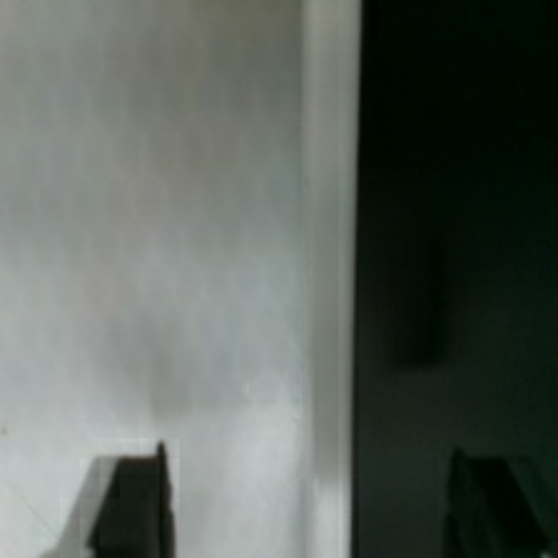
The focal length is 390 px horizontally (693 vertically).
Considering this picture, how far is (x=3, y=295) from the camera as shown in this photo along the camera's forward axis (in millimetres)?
111

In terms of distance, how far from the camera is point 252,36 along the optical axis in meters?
0.099
